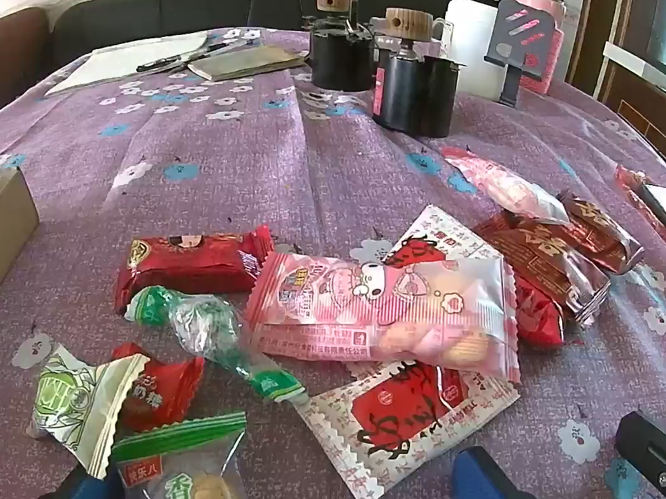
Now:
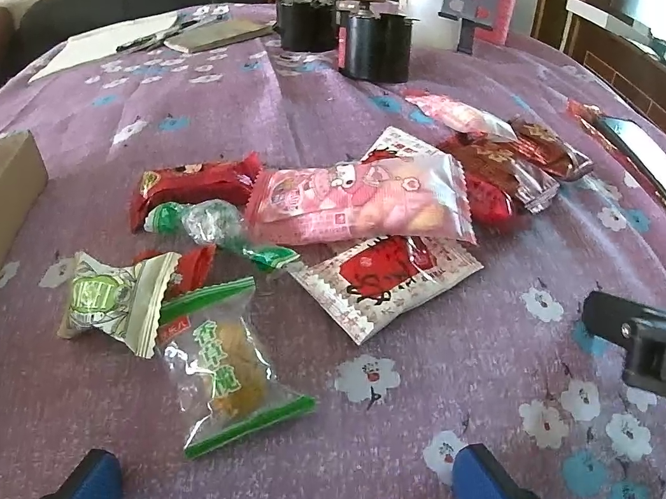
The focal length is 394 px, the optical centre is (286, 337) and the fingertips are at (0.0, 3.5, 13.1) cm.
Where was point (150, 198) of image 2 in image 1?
[136, 277]
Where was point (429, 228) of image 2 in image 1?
[468, 361]
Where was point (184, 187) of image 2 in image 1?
[176, 267]
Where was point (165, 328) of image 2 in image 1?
[134, 465]
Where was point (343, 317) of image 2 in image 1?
[349, 474]
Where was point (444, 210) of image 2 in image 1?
[489, 341]
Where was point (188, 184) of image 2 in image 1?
[182, 265]
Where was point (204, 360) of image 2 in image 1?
out of view
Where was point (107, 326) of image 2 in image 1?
[59, 433]
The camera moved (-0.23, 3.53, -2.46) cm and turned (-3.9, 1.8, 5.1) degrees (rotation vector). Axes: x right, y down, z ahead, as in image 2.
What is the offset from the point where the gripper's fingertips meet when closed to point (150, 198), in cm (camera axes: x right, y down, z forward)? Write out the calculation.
In image 1: (136, 277)
Lens distortion: too large to triangulate
Depth by eye ≈ 16.3 cm
Right of the camera ≈ -6.2 cm
Down from the camera ≈ -6.3 cm
From the fingertips = (right, down, depth) − fingertips = (-6.2, -6.3, 16.3) − (0.0, 3.5, 13.1) = (-6.2, -9.8, 3.2) cm
If I closed now, would that point be between the fingertips? no
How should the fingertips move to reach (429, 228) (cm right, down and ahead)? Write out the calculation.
In image 1: (468, 361)
Lens distortion: too large to triangulate
Depth by eye ≈ 13.3 cm
Right of the camera ≈ 5.2 cm
Down from the camera ≈ -4.0 cm
From the fingertips = (right, down, depth) − fingertips = (5.2, -4.0, 13.3) − (0.0, 3.5, 13.1) = (5.2, -7.5, 0.2) cm
If I closed now, would that point be between the fingertips? no
